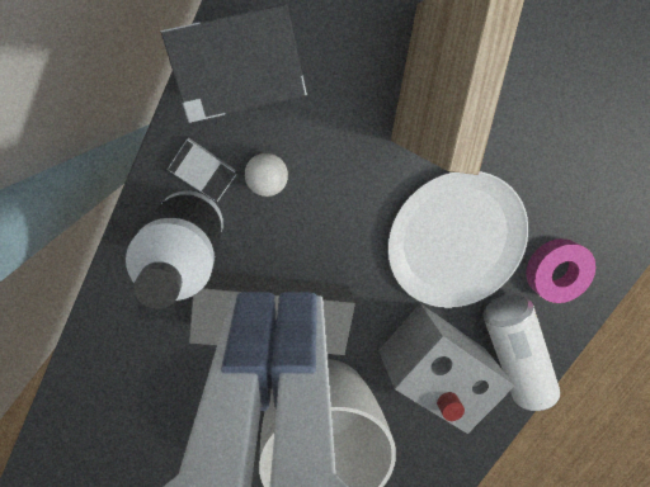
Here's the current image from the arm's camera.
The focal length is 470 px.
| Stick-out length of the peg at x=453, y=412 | 0.7 inches |
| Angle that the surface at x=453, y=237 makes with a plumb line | 90° |
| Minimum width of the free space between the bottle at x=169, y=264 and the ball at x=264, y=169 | 1.6 inches |
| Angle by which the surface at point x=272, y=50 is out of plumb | 90° |
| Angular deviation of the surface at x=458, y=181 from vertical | 65° |
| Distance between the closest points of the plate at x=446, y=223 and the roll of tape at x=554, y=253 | 0.7 inches |
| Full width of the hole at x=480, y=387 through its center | 0.7 inches |
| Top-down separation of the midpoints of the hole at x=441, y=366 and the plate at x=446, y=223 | 4.5 inches |
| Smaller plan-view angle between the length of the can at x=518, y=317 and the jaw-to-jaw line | 65° |
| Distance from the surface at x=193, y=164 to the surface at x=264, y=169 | 2.8 inches |
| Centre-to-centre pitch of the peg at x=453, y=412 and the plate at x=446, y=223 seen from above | 6.1 inches |
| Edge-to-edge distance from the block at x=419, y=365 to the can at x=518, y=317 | 0.2 inches |
